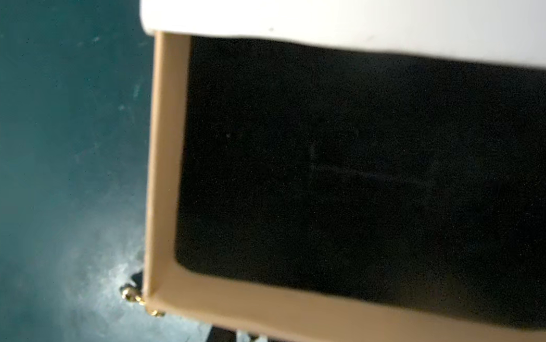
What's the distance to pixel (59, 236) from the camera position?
116 millimeters
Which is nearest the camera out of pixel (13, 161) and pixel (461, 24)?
Pixel (461, 24)
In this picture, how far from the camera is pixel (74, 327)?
123 millimeters
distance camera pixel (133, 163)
108 millimeters
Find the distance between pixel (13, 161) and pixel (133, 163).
44 millimeters
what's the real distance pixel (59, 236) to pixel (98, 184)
24 millimeters
